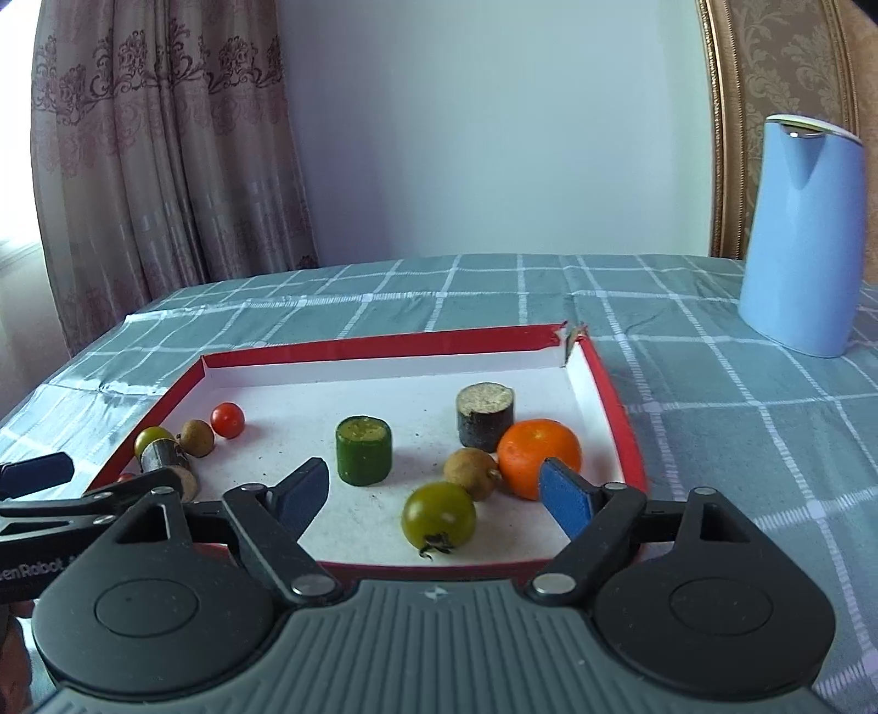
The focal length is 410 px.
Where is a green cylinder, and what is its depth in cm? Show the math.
Position in the image: (364, 451)
Edges: (362, 415), (366, 486)
Span in the image = sqrt((366 - 362)^2 + (486 - 415)^2) = 71 px
Actual span ≈ 4.0 cm
Depth = focal length * actual span / span in the image = 410 * 4.0 / 71 = 23.1 cm
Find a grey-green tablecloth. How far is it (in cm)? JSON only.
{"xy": [741, 440], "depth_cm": 20.7}
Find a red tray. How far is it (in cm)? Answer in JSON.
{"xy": [610, 397], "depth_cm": 21.8}
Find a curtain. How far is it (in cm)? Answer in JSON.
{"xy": [138, 164], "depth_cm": 68.1}
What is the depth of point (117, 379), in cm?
38.0
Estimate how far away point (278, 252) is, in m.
1.24
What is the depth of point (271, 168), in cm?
113.8
